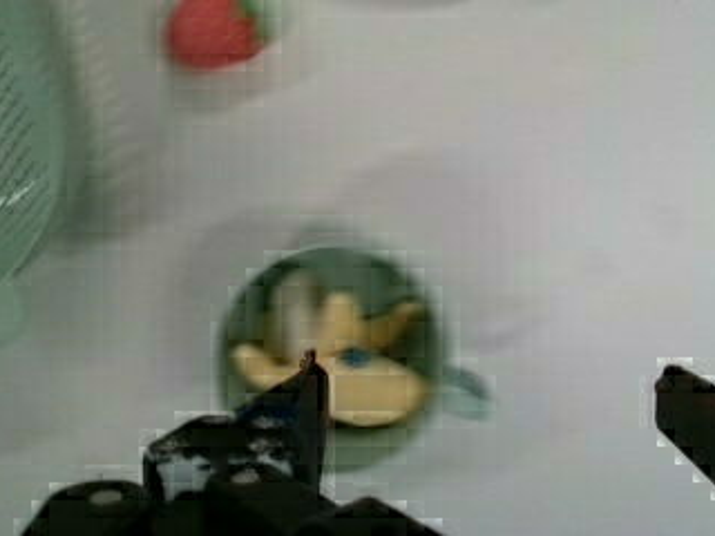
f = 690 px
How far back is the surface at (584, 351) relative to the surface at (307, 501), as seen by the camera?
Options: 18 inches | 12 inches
12 inches
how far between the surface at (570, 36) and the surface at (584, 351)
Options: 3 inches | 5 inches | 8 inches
8 inches
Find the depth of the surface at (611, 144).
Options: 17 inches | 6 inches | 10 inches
17 inches
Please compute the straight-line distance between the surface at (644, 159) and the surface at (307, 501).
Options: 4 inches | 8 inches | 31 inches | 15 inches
15 inches
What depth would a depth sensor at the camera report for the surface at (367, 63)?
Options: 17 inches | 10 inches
17 inches
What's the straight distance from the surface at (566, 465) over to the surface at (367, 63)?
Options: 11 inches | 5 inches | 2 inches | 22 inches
11 inches
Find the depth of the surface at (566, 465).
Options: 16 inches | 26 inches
16 inches
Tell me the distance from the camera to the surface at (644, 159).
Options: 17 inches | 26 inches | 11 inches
17 inches
